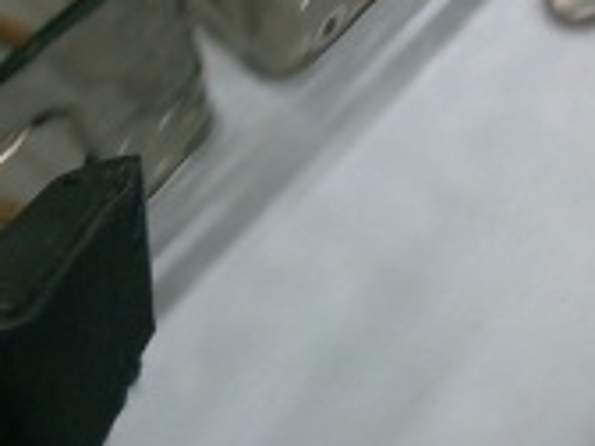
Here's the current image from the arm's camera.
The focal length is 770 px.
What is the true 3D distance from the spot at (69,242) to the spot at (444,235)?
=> Measured point to point, the spot at (69,242) and the spot at (444,235) are 118 millimeters apart.
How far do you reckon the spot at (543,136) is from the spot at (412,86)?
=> The spot at (543,136) and the spot at (412,86) sit about 36 millimeters from each other.
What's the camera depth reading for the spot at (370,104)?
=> The range from the camera to the spot at (370,104) is 195 millimeters.
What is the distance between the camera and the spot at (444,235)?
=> The depth of the spot at (444,235) is 184 millimeters.
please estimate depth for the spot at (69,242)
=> The photo places the spot at (69,242) at a depth of 81 millimeters.
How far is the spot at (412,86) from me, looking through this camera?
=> The distance from the camera to the spot at (412,86) comes out to 196 millimeters.
